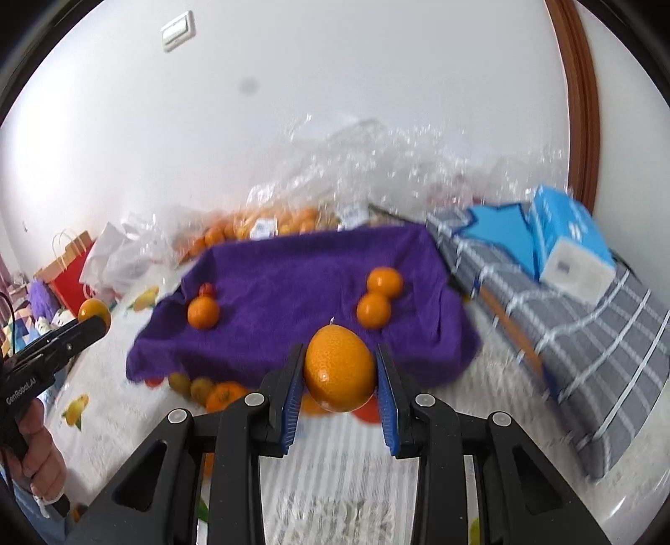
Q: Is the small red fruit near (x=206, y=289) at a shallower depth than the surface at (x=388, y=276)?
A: nope
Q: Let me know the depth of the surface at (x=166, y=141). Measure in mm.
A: 424 millimeters
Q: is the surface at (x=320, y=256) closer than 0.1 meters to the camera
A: nope
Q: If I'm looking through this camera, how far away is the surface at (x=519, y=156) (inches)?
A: 14.3 inches
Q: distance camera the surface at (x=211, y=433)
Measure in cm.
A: 6.5 centimeters
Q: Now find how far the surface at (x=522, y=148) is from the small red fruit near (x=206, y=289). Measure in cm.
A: 60.1 centimeters
